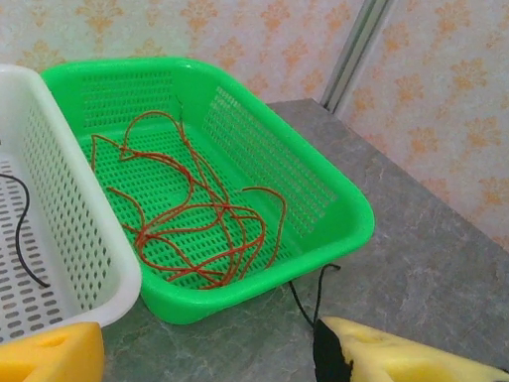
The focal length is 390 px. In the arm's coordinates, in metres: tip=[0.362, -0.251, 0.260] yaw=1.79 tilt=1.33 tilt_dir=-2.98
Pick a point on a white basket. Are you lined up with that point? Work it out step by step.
White basket: at (102, 265)
Going straight down, the gripper lands: below the image
Gap right in the image ≈ -0.044 m
Gap up in the image ≈ 0.141 m
Image right, in the arm's axes = (cos(yaw), sin(yaw)) = (cos(1.79), sin(1.79)) = (-0.217, 0.976)
Image up, in the arm's axes = (-sin(yaw), cos(yaw)) = (-0.976, -0.217)
Move = gap right × image right + gap up × image up = -0.044 × (-0.217, 0.976) + 0.141 × (-0.976, -0.217) = (-0.128, -0.074) m
Target = tip + move = (0.362, -0.251) + (-0.128, -0.074) = (0.234, -0.325) m
Length of the move = √((-0.128)² + (-0.074)²) = 0.148 m
Lined up (within 0.02 m)? 0.148 ≥ 0.02, so no
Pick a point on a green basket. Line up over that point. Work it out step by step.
Green basket: at (340, 205)
Going straight down, the gripper lands: below the image
Gap right in the image ≈ 0.181 m
Gap up in the image ≈ 0.260 m
Image right, in the arm's axes = (cos(yaw), sin(yaw)) = (cos(1.79), sin(1.79)) = (-0.217, 0.976)
Image up, in the arm's axes = (-sin(yaw), cos(yaw)) = (-0.976, -0.217)
Move = gap right × image right + gap up × image up = 0.181 × (-0.217, 0.976) + 0.260 × (-0.976, -0.217) = (-0.293, 0.120) m
Target = tip + move = (0.362, -0.251) + (-0.293, 0.120) = (0.069, -0.131) m
Length of the move = √((-0.293)² + 0.120²) = 0.317 m
Lined up before moving (within 0.02 m)? 0.317 ≥ 0.02, so no
